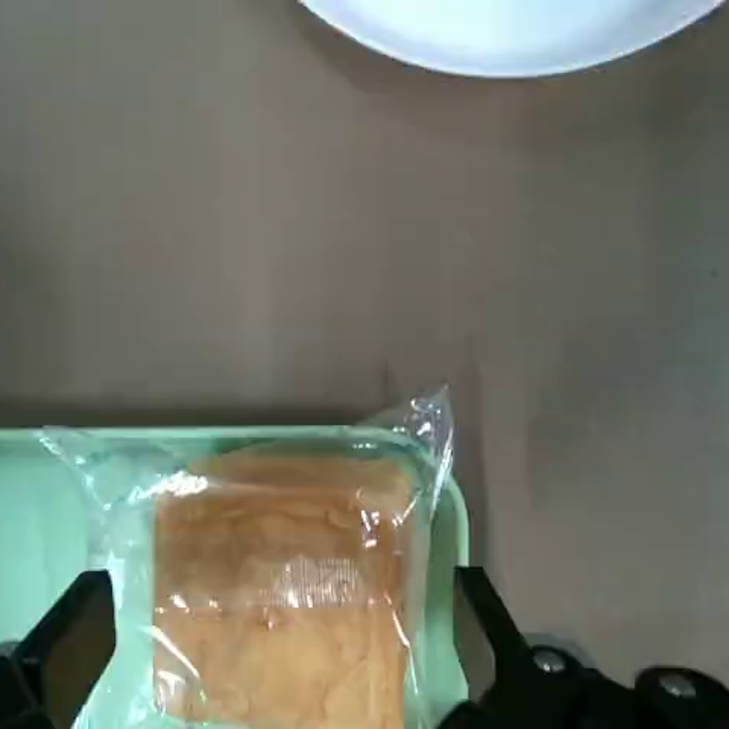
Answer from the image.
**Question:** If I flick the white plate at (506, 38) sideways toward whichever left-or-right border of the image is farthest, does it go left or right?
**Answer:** Left.

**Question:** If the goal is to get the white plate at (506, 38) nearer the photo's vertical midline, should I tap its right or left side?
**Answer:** Right.

